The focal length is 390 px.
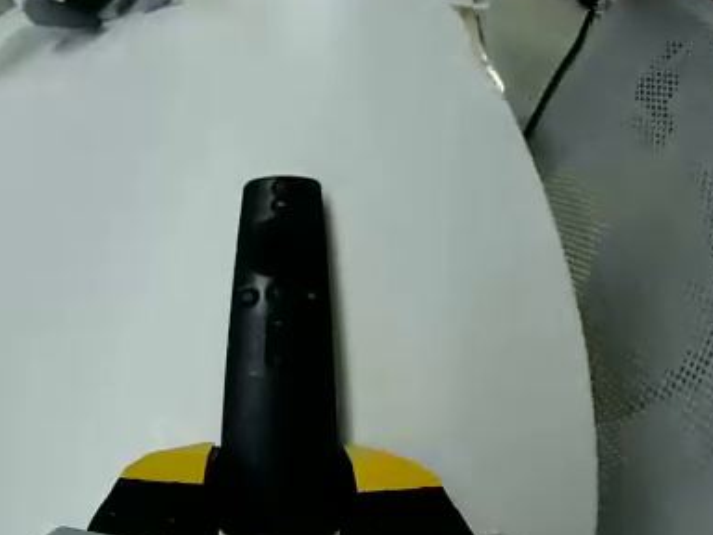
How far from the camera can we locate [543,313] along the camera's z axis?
0.17 m

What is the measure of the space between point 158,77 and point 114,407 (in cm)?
26.6

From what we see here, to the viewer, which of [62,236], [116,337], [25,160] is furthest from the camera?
[25,160]

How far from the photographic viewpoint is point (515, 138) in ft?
0.78

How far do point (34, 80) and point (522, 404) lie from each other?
0.51 metres

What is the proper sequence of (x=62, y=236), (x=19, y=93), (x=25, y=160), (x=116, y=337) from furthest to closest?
(x=19, y=93) → (x=25, y=160) → (x=62, y=236) → (x=116, y=337)

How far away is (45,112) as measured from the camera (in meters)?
0.24

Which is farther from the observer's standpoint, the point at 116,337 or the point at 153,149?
the point at 153,149

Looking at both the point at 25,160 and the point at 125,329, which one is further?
the point at 25,160

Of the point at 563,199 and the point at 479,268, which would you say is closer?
the point at 479,268

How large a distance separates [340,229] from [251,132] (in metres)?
0.09

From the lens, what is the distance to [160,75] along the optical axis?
270 mm

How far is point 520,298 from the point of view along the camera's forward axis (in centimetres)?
17.2

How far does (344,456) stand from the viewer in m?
0.10

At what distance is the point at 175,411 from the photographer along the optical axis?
133 mm

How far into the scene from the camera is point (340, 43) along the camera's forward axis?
0.30m

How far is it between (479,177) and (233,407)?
0.18 metres

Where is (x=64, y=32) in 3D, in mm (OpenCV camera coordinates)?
(-399, -338, 366)

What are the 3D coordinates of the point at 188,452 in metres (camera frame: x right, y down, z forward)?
(-0.043, 0.051, 0.091)

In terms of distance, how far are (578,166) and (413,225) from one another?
0.11 metres

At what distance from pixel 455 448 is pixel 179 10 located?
1.669ft

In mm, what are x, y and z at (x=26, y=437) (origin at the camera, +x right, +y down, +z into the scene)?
(-138, 78, 114)

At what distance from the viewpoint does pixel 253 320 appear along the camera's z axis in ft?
0.42
